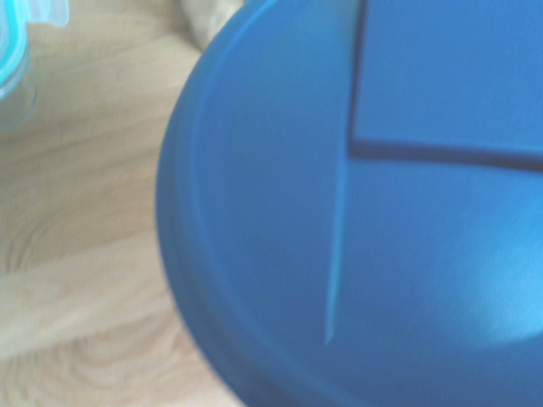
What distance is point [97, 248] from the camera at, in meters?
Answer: I'd estimate 0.323 m.
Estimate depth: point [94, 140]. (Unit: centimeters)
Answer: Its depth is about 34.6 cm.
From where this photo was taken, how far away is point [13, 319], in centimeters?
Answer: About 30.8 cm from the camera.
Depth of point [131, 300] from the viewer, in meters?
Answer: Approximately 0.313 m.
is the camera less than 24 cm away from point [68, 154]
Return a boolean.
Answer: False
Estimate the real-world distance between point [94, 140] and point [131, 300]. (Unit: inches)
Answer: About 4.4 in, straight-line.
